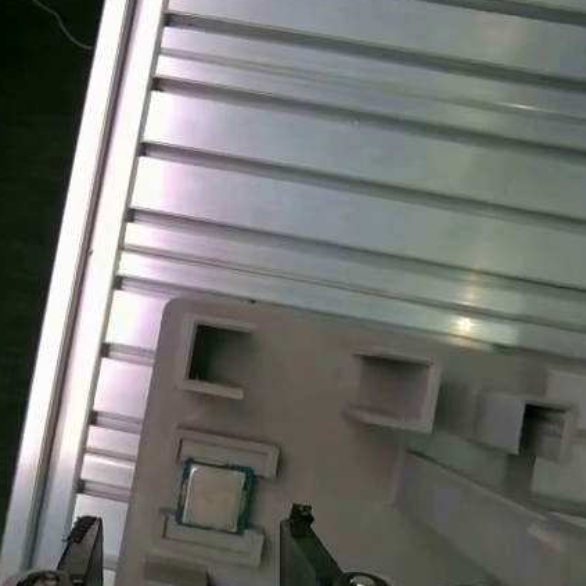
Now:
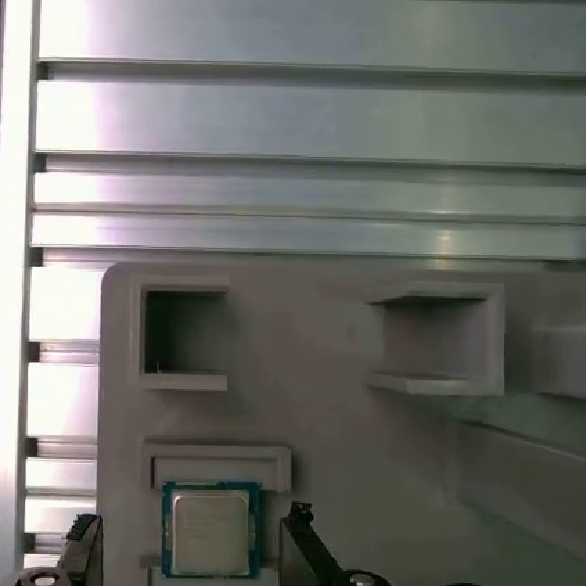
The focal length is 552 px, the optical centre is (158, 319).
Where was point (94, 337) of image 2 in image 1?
[152, 347]
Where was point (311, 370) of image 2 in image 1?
[303, 395]
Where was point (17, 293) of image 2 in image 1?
[101, 307]
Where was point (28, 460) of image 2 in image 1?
[91, 428]
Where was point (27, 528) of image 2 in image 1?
[82, 476]
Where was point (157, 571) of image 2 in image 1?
[171, 519]
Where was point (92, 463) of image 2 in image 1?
[136, 436]
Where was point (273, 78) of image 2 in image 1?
[310, 179]
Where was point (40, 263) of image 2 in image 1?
[120, 287]
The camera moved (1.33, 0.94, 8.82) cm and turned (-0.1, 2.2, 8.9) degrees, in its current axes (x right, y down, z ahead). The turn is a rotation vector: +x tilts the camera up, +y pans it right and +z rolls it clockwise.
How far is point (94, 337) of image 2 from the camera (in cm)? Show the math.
Match in image 1: (152, 347)
Lens distortion: small
Without the rotation = (152, 347) rotated by (0.1, -2.2, -8.9) degrees = (135, 348)
Disparity in x = 135 - 94 = 41 px
Pixels from centre = 135 - 158 = -23 px
Depth = (focal length × move right - pixels from centre × move ahead) / disparity = (552 × 1.33 - (-23) × 8.82) / 41 = (734.16 - (-202.86)) / 41 = 937.02 / 41 = 22.9 cm
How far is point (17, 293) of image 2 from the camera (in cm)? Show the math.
Match in image 1: (101, 307)
Lens distortion: small
Without the rotation = (101, 307) rotated by (0.1, -2.2, -8.9) degrees = (78, 317)
Disparity in x = 78 - 17 = 61 px
Pixels from centre = 78 - 158 = -80 px
Depth = (focal length × move right - pixels from centre × move ahead) / disparity = (552 × 1.33 - (-80) × 8.82) / 61 = (734.16 - (-705.6)) / 61 = 1439.76 / 61 = 23.6 cm
